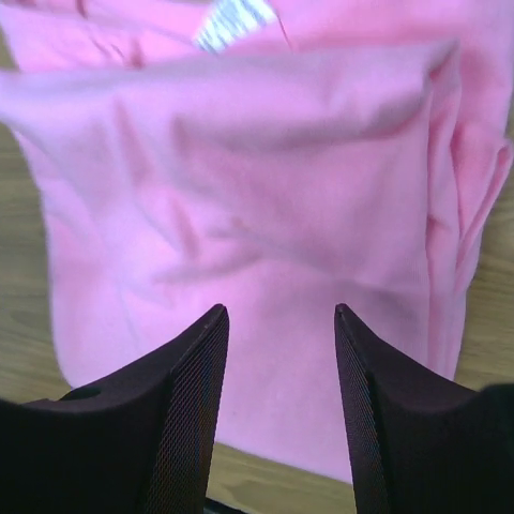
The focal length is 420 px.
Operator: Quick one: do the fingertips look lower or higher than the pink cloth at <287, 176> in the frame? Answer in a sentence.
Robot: The fingertips are lower in the frame.
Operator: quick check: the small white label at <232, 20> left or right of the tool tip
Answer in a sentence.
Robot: In the photo, the small white label at <232, 20> is found to the left of the gripper.
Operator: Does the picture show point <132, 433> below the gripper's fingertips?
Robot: Yes.
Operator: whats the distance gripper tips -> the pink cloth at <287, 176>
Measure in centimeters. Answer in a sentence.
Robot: The separation between the fingertips and the pink cloth at <287, 176> measures 5.3 cm.
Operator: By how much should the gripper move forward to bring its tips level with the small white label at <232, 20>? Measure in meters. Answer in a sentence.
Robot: Counting only the direction the gripper points, the small white label at <232, 20> is ahead of the jaw tips by 0.112 m.
